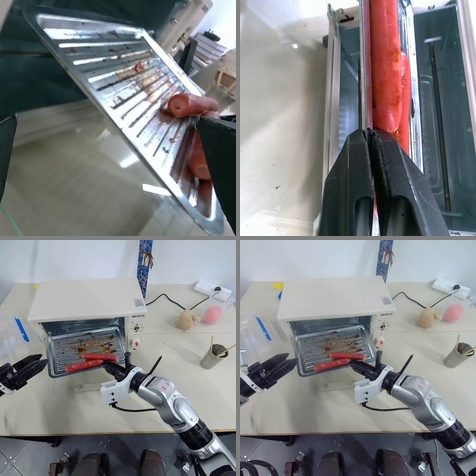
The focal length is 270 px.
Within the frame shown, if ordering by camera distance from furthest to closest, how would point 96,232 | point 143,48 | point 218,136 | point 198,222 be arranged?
point 143,48, point 96,232, point 198,222, point 218,136

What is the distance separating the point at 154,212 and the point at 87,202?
75 mm

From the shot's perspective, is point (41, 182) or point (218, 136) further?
point (41, 182)

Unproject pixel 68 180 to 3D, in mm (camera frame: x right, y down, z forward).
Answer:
(-46, 57, 242)

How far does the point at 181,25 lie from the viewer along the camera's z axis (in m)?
0.352

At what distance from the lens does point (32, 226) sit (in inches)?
7.46

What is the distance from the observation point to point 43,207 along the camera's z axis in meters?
0.207

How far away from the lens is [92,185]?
25.5cm

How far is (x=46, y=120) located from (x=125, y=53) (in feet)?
0.346

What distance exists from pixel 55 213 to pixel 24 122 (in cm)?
8.5

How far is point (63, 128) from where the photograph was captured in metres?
0.290

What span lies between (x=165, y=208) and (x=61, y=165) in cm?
12.1

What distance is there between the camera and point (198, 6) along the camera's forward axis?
33.5 cm

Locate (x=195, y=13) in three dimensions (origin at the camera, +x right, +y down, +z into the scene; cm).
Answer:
(9.8, -13.3, 34.2)

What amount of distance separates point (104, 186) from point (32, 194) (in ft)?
0.254

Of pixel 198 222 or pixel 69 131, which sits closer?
pixel 198 222

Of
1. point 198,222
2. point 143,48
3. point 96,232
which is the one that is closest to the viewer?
point 198,222

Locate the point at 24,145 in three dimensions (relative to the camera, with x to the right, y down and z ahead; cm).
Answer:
(-8.8, 2.6, 24.3)

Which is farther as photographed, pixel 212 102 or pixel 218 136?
pixel 212 102

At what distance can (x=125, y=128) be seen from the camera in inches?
5.79

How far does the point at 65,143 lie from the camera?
0.277 m

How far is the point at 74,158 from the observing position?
267mm
